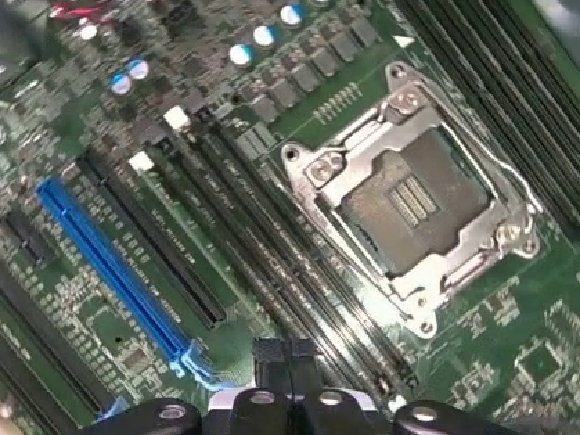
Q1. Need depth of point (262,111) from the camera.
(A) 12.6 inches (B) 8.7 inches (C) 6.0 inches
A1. B

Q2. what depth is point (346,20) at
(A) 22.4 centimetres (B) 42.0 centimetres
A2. A

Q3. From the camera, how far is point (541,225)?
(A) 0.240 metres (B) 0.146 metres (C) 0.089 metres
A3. A

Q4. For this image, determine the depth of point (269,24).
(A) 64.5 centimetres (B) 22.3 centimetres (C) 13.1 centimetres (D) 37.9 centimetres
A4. B

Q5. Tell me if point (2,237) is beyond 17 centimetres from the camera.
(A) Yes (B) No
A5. A

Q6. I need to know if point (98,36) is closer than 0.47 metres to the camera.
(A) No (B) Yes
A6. B

